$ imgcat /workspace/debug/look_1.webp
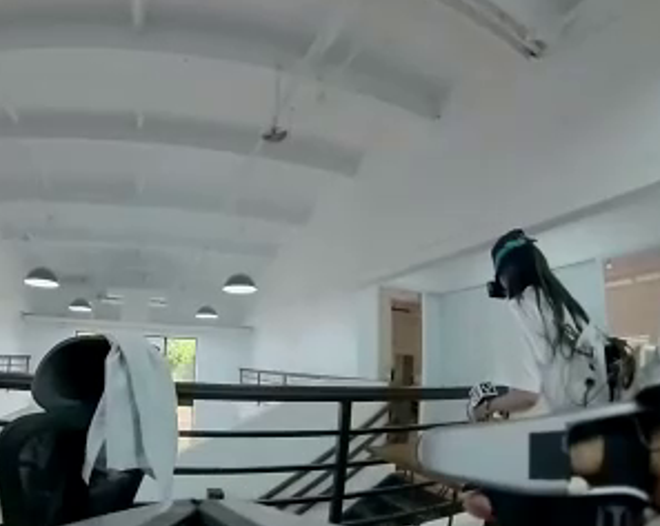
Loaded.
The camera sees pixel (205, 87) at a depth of 3.33 m.
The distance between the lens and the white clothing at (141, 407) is 0.53 m.
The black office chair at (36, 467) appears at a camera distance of 0.40 m.
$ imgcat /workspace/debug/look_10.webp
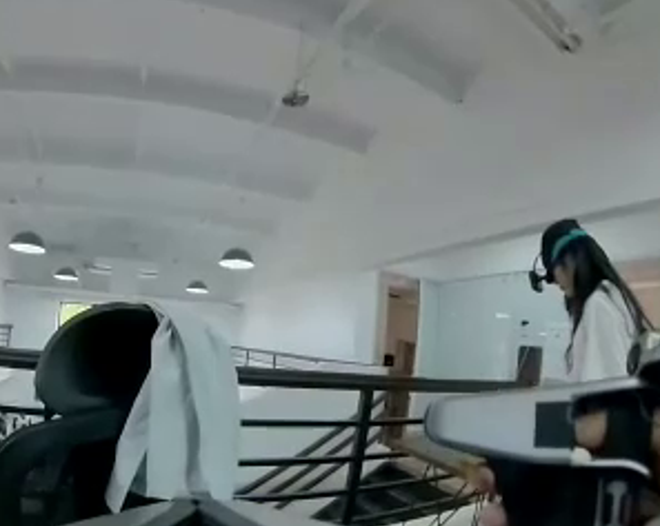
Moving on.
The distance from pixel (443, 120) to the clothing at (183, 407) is 4.12 m.
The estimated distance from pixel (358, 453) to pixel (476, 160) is 2.91 m.
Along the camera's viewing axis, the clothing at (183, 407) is 0.39 m out.
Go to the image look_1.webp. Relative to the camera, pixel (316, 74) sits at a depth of 3.21 m.
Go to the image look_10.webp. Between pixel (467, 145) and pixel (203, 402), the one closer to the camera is pixel (203, 402).
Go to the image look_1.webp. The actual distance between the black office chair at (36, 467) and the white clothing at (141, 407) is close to 0.26 m.
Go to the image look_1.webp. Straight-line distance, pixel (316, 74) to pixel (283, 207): 2.73 m.
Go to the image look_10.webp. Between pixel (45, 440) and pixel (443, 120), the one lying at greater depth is pixel (443, 120).
